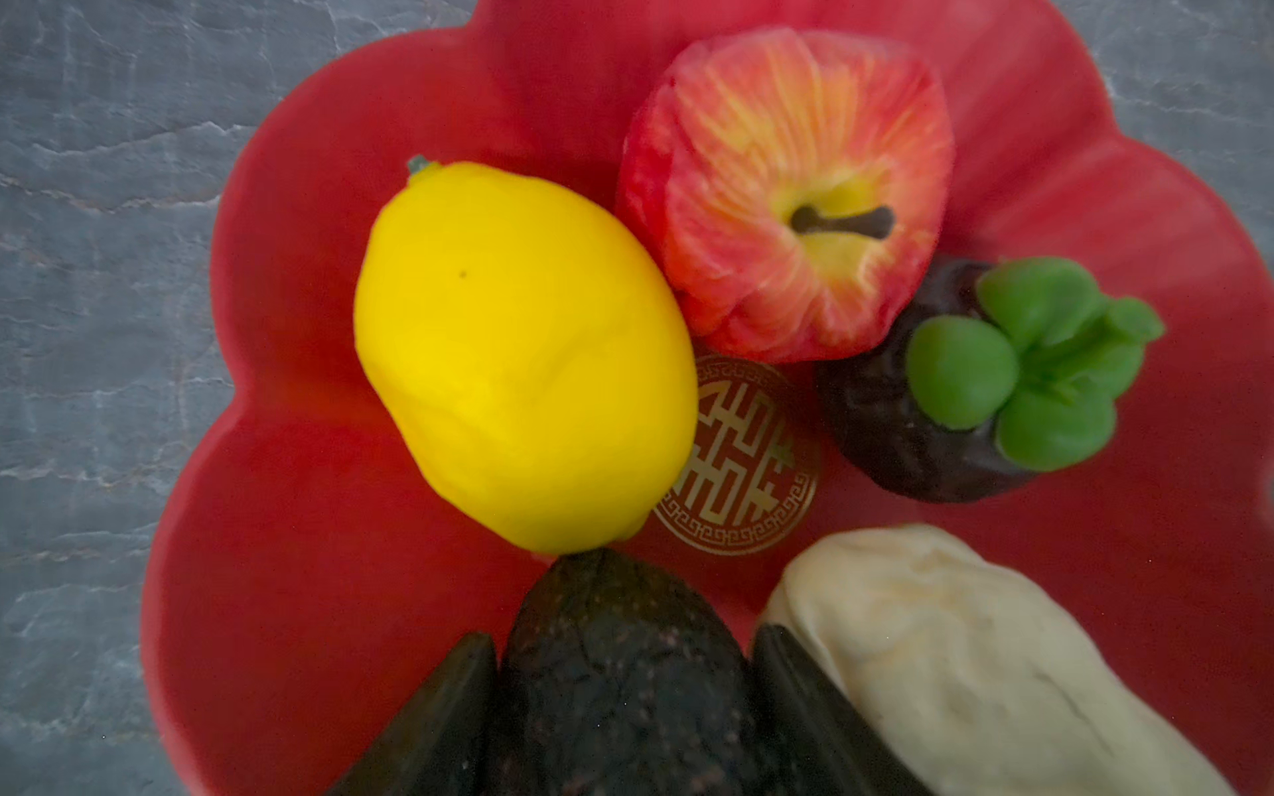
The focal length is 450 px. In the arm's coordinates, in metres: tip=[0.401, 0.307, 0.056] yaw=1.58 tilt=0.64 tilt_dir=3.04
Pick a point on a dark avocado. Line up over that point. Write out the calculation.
Dark avocado: pixel (620, 663)
Where the gripper would land: (617, 649)
Offset right in the image ≈ -0.002 m
Offset up in the image ≈ 0.006 m (as if seen from straight overhead; perspective puts the point's pixel below the landing spot)
Image right, in the arm's axes = (cos(yaw), sin(yaw)) = (cos(1.58), sin(1.58)) = (-0.009, 1.000)
Image up, in the arm's axes = (-sin(yaw), cos(yaw)) = (-1.000, -0.009)
Move = offset right × image right + offset up × image up = -0.002 × (-0.009, 1.000) + 0.006 × (-1.000, -0.009) = (-0.006, -0.002) m
Goal = tip + move = (0.401, 0.307) + (-0.006, -0.002) = (0.395, 0.305) m
Length of the move = √((-0.006)² + (-0.002)²) = 0.006 m
Lined up already (within 0.02 m)? 0.006 < 0.02, so yes
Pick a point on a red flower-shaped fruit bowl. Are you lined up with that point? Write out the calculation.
Red flower-shaped fruit bowl: pixel (277, 619)
Where the gripper would land: (617, 649)
Offset right in the image ≈ -0.068 m
Offset up in the image ≈ 0.008 m
Image right, in the arm's axes = (cos(yaw), sin(yaw)) = (cos(1.58), sin(1.58)) = (-0.009, 1.000)
Image up, in the arm's axes = (-sin(yaw), cos(yaw)) = (-1.000, -0.009)
Move = offset right × image right + offset up × image up = -0.068 × (-0.009, 1.000) + 0.008 × (-1.000, -0.009) = (-0.007, -0.068) m
Goal = tip + move = (0.401, 0.307) + (-0.007, -0.068) = (0.394, 0.239) m
Length of the move = √((-0.007)² + (-0.068)²) = 0.068 m
Lined up (within 0.02 m)? 0.068 ≥ 0.02, so no
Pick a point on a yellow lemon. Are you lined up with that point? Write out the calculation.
Yellow lemon: pixel (525, 358)
Where the gripper would land: (617, 649)
Offset right in the image ≈ -0.019 m
Offset up in the image ≈ 0.054 m
Image right, in the arm's axes = (cos(yaw), sin(yaw)) = (cos(1.58), sin(1.58)) = (-0.009, 1.000)
Image up, in the arm's axes = (-sin(yaw), cos(yaw)) = (-1.000, -0.009)
Move = offset right × image right + offset up × image up = -0.019 × (-0.009, 1.000) + 0.054 × (-1.000, -0.009) = (-0.054, -0.019) m
Goal = tip + move = (0.401, 0.307) + (-0.054, -0.019) = (0.347, 0.288) m
Length of the move = √((-0.054)² + (-0.019)²) = 0.057 m
Lined up (within 0.02 m)? 0.057 ≥ 0.02, so no
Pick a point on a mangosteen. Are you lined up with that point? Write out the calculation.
Mangosteen: pixel (896, 427)
Where the gripper would land: (617, 649)
Offset right in the image ≈ 0.066 m
Offset up in the image ≈ 0.045 m
Image right, in the arm's axes = (cos(yaw), sin(yaw)) = (cos(1.58), sin(1.58)) = (-0.009, 1.000)
Image up, in the arm's axes = (-sin(yaw), cos(yaw)) = (-1.000, -0.009)
Move = offset right × image right + offset up × image up = 0.066 × (-0.009, 1.000) + 0.045 × (-1.000, -0.009) = (-0.046, 0.066) m
Goal = tip + move = (0.401, 0.307) + (-0.046, 0.066) = (0.355, 0.373) m
Length of the move = √((-0.046)² + 0.066²) = 0.080 m
Lined up (within 0.02 m)? 0.080 ≥ 0.02, so no
